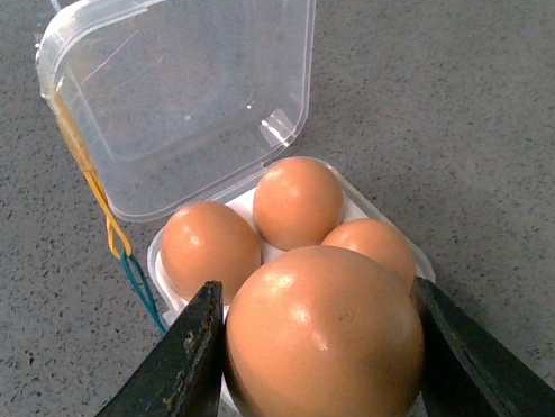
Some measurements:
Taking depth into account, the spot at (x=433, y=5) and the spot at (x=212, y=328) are 38.8 cm apart.
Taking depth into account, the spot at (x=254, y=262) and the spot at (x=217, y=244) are 2.0 cm apart.
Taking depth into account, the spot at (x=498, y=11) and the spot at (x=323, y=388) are 39.6 cm apart.
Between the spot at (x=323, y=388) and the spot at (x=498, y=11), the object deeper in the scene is the spot at (x=498, y=11).
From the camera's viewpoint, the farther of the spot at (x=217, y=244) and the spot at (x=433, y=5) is the spot at (x=433, y=5).
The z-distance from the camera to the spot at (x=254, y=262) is 18.4 cm.
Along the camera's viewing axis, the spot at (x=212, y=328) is 8.3 cm out.
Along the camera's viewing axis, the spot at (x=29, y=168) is 27.6 cm out.
